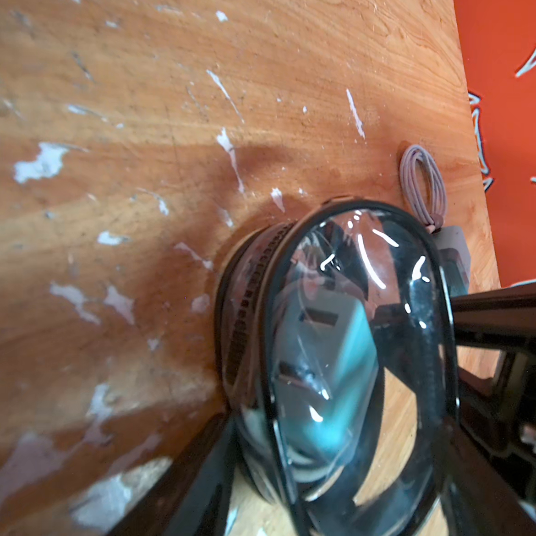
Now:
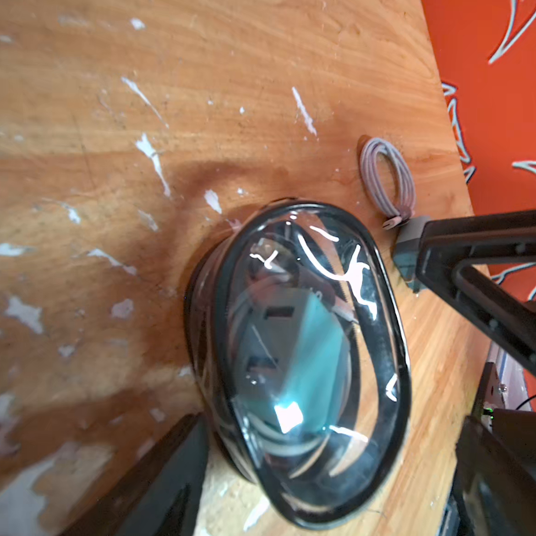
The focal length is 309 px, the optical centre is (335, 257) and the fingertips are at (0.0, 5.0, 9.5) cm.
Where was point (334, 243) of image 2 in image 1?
[392, 251]
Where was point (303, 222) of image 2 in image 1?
[365, 224]
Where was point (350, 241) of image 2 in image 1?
[412, 250]
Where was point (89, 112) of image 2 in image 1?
[179, 104]
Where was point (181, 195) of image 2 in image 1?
[252, 192]
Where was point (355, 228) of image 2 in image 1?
[418, 236]
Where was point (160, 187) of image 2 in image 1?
[235, 182]
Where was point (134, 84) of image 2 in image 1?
[216, 77]
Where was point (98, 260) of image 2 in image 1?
[182, 254]
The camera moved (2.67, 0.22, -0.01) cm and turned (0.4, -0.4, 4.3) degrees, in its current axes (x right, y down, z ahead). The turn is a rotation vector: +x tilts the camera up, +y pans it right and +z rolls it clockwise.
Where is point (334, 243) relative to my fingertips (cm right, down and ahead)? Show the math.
Same point in image 1: (392, 251)
Lens distortion: small
With the camera's turn undone = (392, 251) rotated by (-0.4, 0.4, -4.3) degrees = (394, 249)
Shift in x = 394 - 334 = 60 px
Pixels from centre = 394 - 335 = 59 px
Depth = (focal length * move right - pixels from centre * move ahead) / shift = (309 * 2.67 - 59 * (-0.01)) / 60 = (825.03 - (-0.59)) / 60 = 825.62 / 60 = 13.8 cm
Right of the camera = (x - centre x) * depth / focal length = (334 - 335) * 13.8 / 309 = 0.0 cm
Down from the camera = (y - centre y) * depth / focal length = (243 - 257) * 13.8 / 309 = -0.6 cm
Offset = (right, down, depth) - fingertips = (0.0, -0.6, 13.8) - (0.0, 5.0, 9.5) = (0.0, -5.6, 4.3) cm
Would closing now pinch that exact spot? no
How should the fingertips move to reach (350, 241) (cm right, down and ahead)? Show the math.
Same point in image 1: (412, 250)
Lens distortion: small
With the camera's turn undone = (412, 250) rotated by (-0.4, 0.4, -4.3) degrees = (414, 246)
Shift in x = 414 - 350 = 64 px
Pixels from centre = 414 - 335 = 79 px
Depth = (focal length * move right - pixels from centre * move ahead) / shift = (309 * 2.67 - 79 * (-0.01)) / 64 = (825.03 - (-0.79)) / 64 = 825.82 / 64 = 12.9 cm
Right of the camera = (x - centre x) * depth / focal length = (350 - 335) * 12.9 / 309 = 0.6 cm
Down from the camera = (y - centre y) * depth / focal length = (241 - 257) * 12.9 / 309 = -0.7 cm
Offset = (right, down, depth) - fingertips = (0.6, -0.7, 12.9) - (0.0, 5.0, 9.5) = (0.6, -5.7, 3.4) cm
Would closing now pinch that exact spot? no
